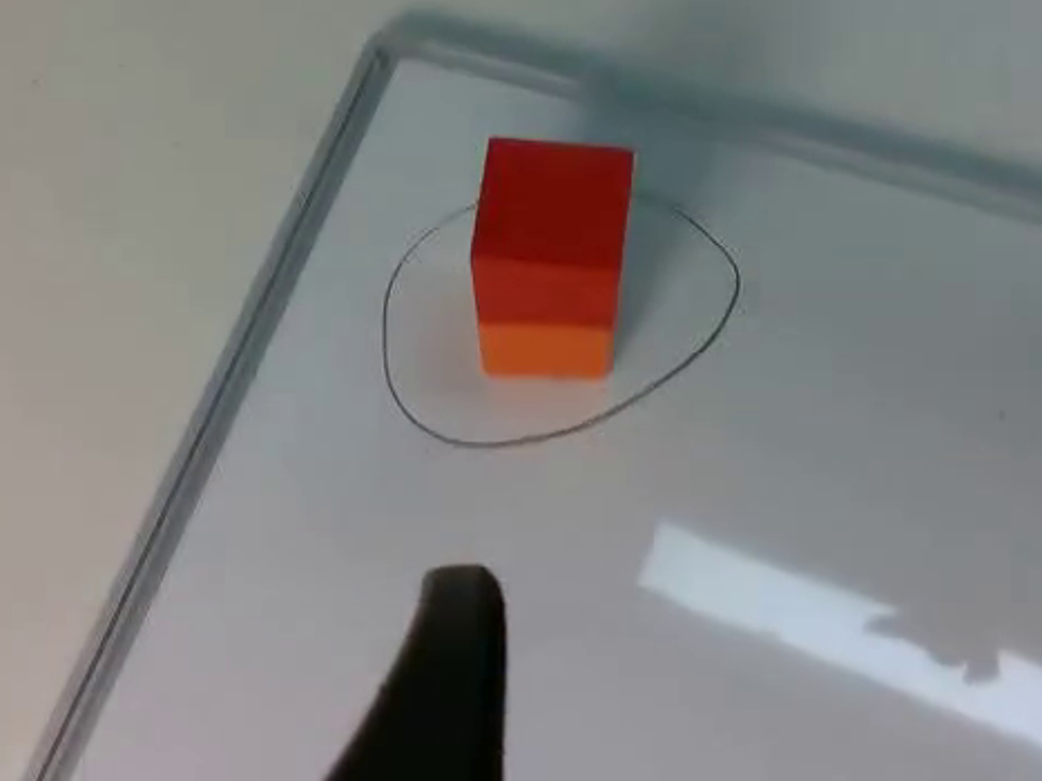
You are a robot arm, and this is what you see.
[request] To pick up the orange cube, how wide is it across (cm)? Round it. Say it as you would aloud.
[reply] five centimetres
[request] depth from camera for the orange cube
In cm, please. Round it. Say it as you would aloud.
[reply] forty-five centimetres
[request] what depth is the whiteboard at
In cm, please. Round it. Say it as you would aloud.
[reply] fifty centimetres
